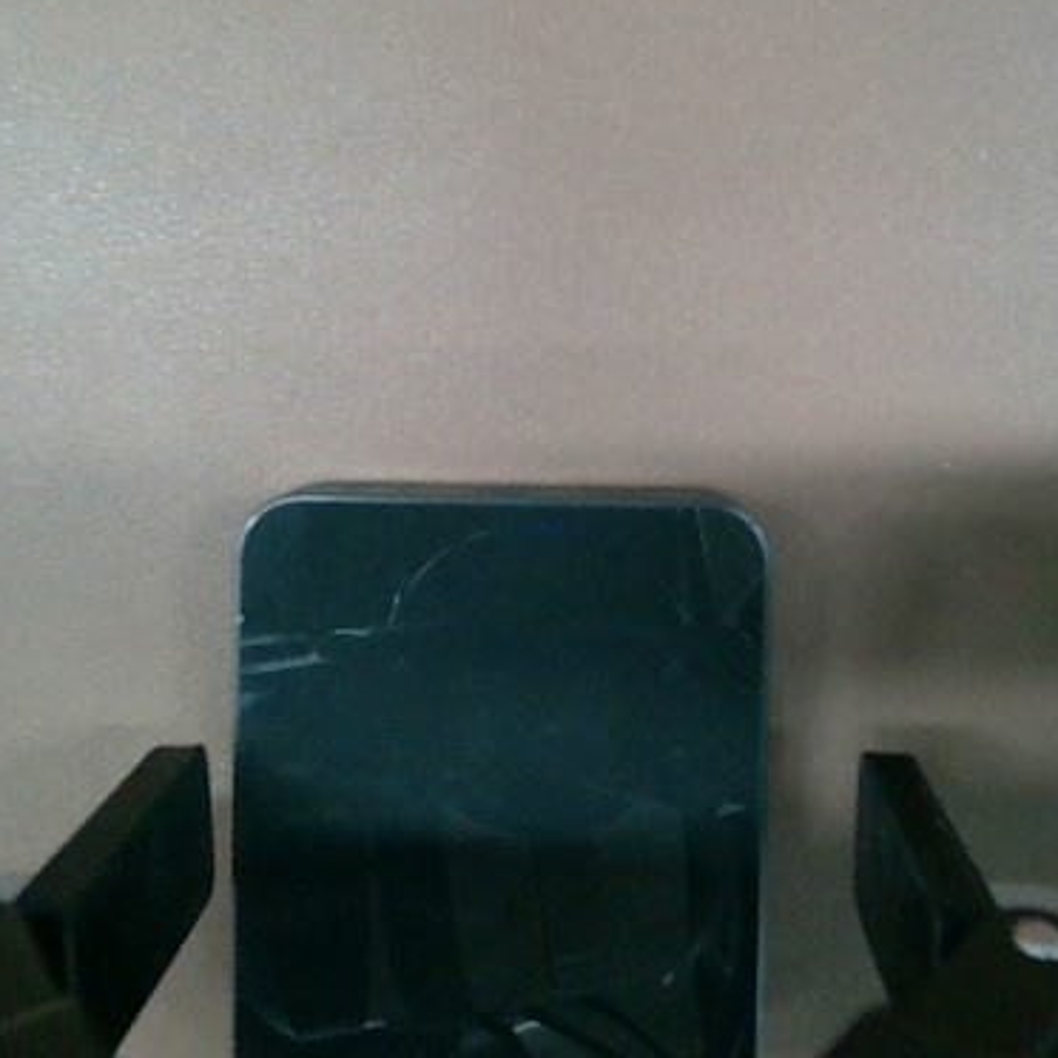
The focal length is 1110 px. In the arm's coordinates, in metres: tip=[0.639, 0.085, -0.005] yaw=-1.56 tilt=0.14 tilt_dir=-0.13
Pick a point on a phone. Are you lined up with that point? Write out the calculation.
Phone: pixel (501, 769)
Going straight down, the gripper lands at: (543, 780)
Offset right in the image ~ -0.005 m
Offset up in the image ~ 0.006 m
Image right, in the arm's axes = (cos(yaw), sin(yaw)) = (cos(-1.56), sin(-1.56)) = (0.011, -1.000)
Image up, in the arm's axes = (-sin(yaw), cos(yaw)) = (1.000, 0.011)
Move = offset right * image right + offset up * image up = -0.005 * (0.011, -1.000) + 0.006 * (1.000, 0.011) = (0.006, 0.005) m
Goal = tip + move = (0.639, 0.085) + (0.006, 0.005) = (0.645, 0.090) m
Distance to move = sqrt(0.006**2 + 0.005**2) = 0.008 m
Lined up (within 0.02 m)? 0.008 < 0.02, so yes
